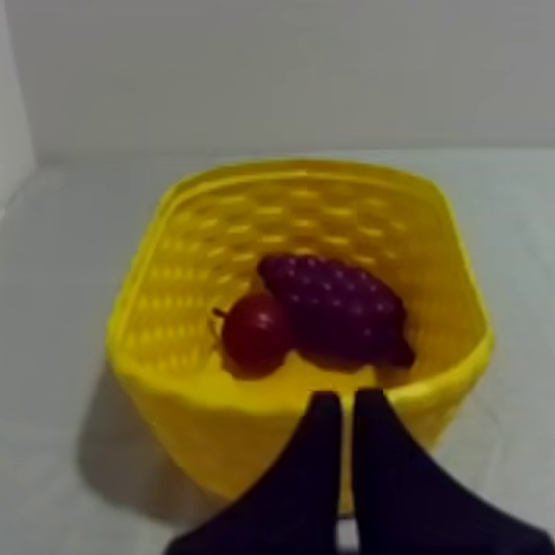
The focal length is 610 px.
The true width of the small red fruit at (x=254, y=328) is 4.5 cm.
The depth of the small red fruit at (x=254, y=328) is 39.1 cm.
